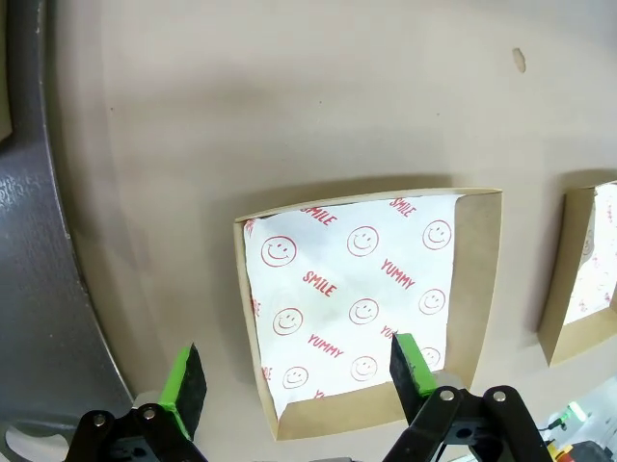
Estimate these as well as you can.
depth at the empty lined box at [356, 290]: 20.0 cm
the brown tray at [474, 289] distance from viewpoint: 19.3 cm
camera-to-surface at [475, 49] distance: 16.5 cm
